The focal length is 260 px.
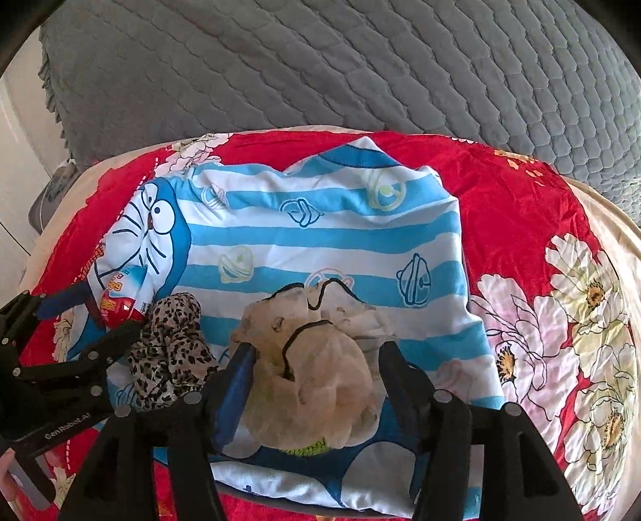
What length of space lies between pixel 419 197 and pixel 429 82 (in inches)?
11.04

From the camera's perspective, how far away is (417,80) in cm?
29.4

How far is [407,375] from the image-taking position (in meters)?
0.083

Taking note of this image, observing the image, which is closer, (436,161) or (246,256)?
(246,256)

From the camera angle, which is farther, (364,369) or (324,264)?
(324,264)

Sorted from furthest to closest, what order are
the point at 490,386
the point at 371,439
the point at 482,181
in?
the point at 482,181
the point at 371,439
the point at 490,386

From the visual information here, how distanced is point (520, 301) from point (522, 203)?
123 mm

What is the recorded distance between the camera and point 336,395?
0.093 metres

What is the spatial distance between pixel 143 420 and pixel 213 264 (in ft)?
0.534

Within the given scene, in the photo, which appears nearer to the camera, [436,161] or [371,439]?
[371,439]

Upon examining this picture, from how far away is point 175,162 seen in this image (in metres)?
0.295

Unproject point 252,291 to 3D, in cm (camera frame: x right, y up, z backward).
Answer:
(-5.2, -2.3, -18.8)

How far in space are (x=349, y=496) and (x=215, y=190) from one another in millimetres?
246

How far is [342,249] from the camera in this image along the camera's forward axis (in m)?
0.200

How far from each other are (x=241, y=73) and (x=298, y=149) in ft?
0.644

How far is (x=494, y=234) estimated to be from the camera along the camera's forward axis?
19.4cm

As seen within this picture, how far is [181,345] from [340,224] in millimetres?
149

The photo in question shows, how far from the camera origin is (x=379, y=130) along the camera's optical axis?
366mm

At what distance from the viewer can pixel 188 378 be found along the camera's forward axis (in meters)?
0.134

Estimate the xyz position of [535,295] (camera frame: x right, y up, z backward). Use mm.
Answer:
(183, -25, -157)

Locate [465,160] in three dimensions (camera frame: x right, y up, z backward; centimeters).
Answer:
(17.1, 12.3, -25.0)

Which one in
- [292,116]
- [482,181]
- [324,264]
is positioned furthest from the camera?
[292,116]

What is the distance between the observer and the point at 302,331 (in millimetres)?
110
